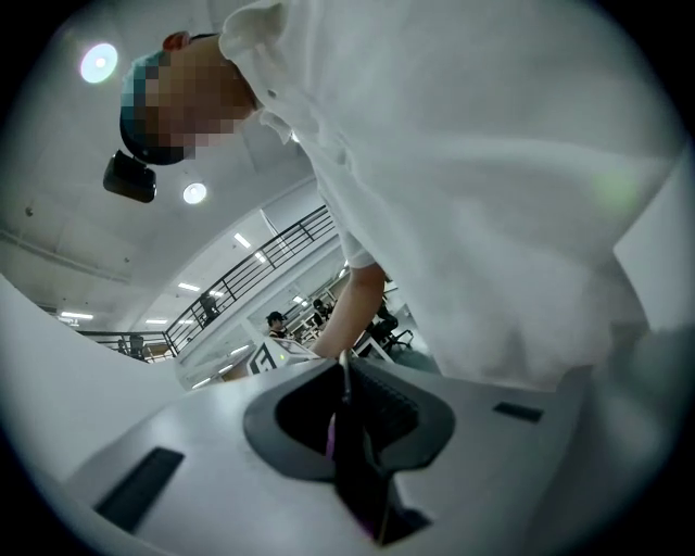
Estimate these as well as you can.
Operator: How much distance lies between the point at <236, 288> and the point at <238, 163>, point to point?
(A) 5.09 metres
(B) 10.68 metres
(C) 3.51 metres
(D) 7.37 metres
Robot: (C)
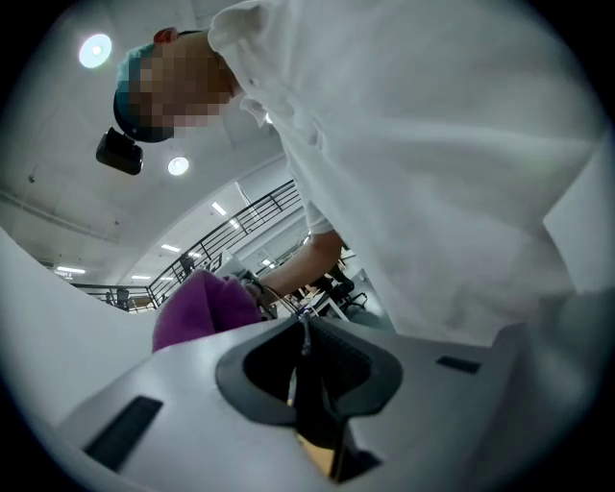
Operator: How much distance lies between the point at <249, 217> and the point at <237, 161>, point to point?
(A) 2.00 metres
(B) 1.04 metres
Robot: (A)
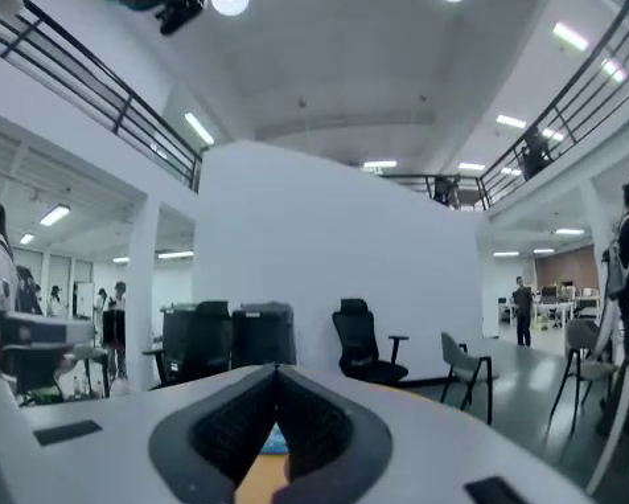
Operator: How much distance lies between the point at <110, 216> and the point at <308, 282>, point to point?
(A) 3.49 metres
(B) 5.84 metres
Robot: (A)
